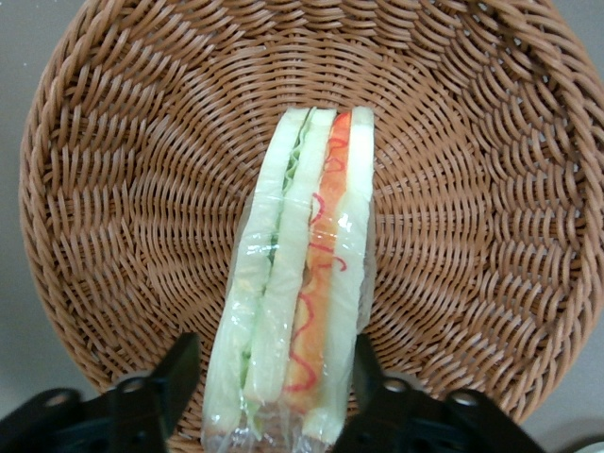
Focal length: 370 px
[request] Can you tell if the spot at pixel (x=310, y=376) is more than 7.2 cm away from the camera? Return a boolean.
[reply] True
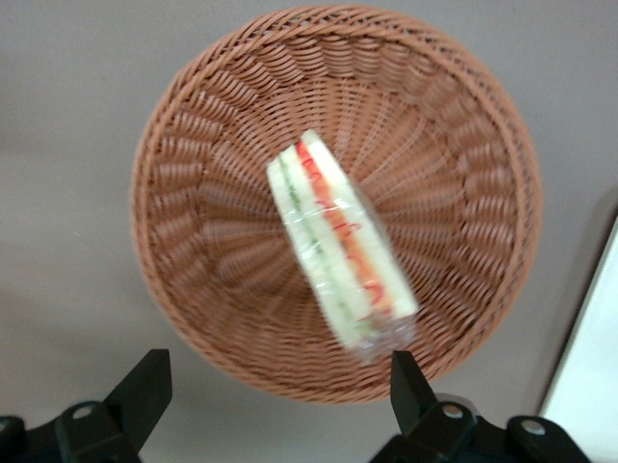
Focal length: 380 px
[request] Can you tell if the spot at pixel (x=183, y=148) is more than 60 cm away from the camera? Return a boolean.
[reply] False
